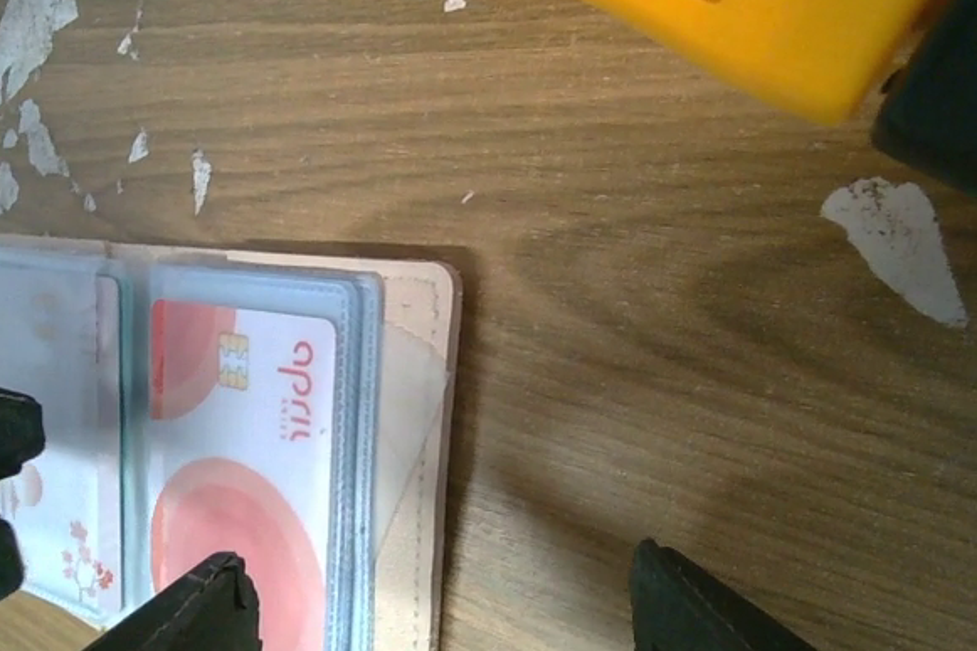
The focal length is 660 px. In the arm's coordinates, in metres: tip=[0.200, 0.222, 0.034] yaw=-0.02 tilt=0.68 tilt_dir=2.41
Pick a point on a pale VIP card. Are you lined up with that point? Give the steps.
Pale VIP card: at (242, 379)
Where the gripper would land if lowered vertically: (517, 541)
Gap right in the image ≈ -0.055 m
Gap up in the image ≈ 0.029 m
Image right, in the arm's axes = (cos(yaw), sin(yaw)) = (cos(-0.02), sin(-0.02)) = (1.000, -0.020)
Image up, in the arm's axes = (-sin(yaw), cos(yaw)) = (0.020, 1.000)
Move = gap right × image right + gap up × image up = -0.055 × (1.000, -0.020) + 0.029 × (0.020, 1.000) = (-0.054, 0.030) m
Goal = tip + move = (0.200, 0.222) + (-0.054, 0.030) = (0.146, 0.252) m
Distance to move = √((-0.054)² + 0.030²) = 0.062 m
Lined up (within 0.02 m)? 0.062 ≥ 0.02, so no
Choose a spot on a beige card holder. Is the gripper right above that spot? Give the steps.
Beige card holder: at (422, 291)
Where the gripper would land if lowered vertically: (517, 541)
Gap right in the image ≈ -0.014 m
Gap up in the image ≈ 0.045 m
Image right, in the arm's axes = (cos(yaw), sin(yaw)) = (cos(-0.02), sin(-0.02)) = (1.000, -0.020)
Image up, in the arm's axes = (-sin(yaw), cos(yaw)) = (0.020, 1.000)
Move = gap right × image right + gap up × image up = -0.014 × (1.000, -0.020) + 0.045 × (0.020, 1.000) = (-0.013, 0.045) m
Goal = tip + move = (0.200, 0.222) + (-0.013, 0.045) = (0.187, 0.267) m
Distance to move = √((-0.013)² + 0.045²) = 0.047 m
Lined up (within 0.02 m)? 0.047 ≥ 0.02, so no
